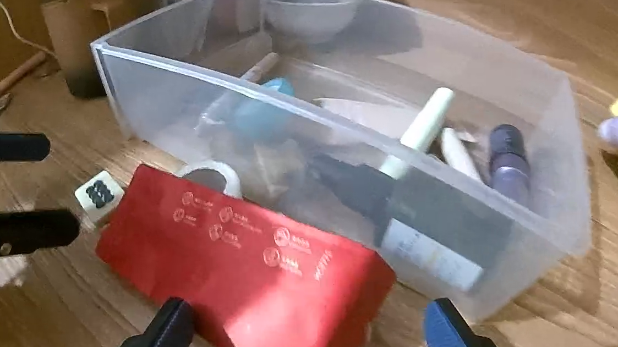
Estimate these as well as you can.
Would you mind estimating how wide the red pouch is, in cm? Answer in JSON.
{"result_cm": 5.3}
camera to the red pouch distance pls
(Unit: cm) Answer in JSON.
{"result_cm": 11.2}
